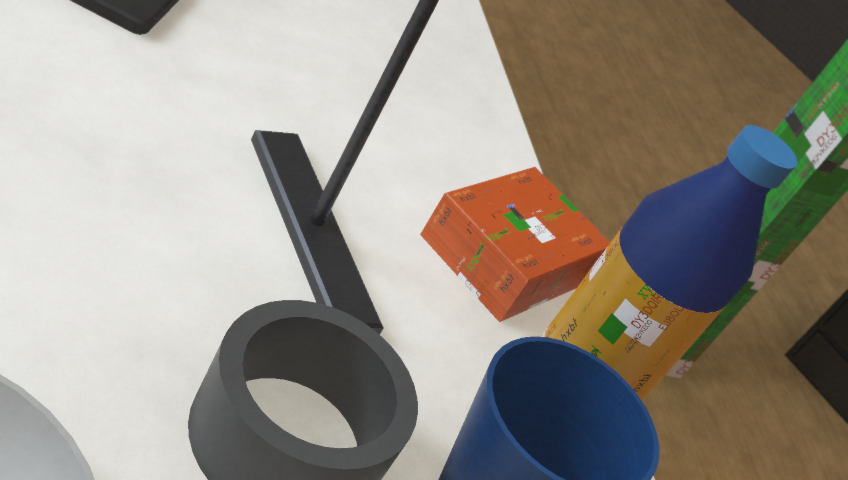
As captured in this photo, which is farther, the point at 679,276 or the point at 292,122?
the point at 292,122

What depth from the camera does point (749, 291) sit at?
6.574 feet

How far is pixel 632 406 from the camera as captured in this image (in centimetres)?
54.7

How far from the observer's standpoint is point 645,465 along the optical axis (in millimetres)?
523

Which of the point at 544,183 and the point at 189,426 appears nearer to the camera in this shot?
the point at 189,426

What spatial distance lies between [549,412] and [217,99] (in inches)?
11.96

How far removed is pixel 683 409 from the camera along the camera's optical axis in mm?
2099

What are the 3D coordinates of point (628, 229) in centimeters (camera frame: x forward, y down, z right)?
(56.7, -0.5, 10.3)

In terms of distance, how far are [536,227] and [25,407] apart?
0.34 m

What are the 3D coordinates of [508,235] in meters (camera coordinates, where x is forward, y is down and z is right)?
(0.683, -0.003, 0.051)

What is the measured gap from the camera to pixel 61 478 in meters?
0.45

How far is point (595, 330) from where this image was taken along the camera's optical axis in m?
0.58

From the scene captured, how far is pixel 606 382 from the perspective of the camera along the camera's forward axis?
0.56 meters

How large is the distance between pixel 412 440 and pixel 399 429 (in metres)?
0.07

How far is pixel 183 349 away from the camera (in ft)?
1.84

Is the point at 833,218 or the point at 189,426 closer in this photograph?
the point at 189,426

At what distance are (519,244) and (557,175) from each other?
1.84 m
